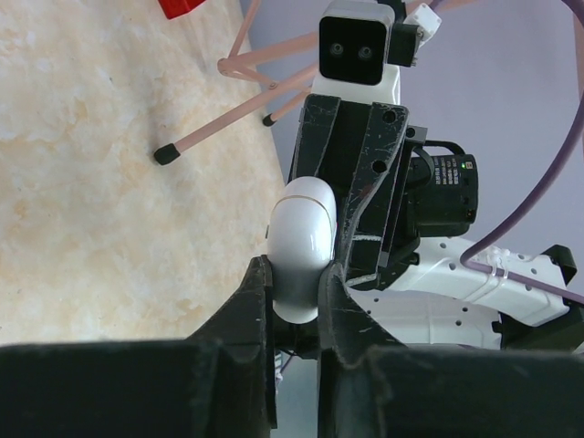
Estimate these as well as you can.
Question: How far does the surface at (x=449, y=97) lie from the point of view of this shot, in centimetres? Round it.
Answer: 70 cm.

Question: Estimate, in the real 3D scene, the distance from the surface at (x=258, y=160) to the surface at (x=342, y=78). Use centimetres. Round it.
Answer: 46 cm.

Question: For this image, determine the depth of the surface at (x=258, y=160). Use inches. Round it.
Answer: 28 in.

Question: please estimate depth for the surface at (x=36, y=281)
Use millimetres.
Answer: 312 mm.

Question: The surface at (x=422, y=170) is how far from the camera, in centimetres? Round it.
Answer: 30 cm.

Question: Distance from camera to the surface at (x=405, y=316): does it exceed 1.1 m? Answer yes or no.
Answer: No.

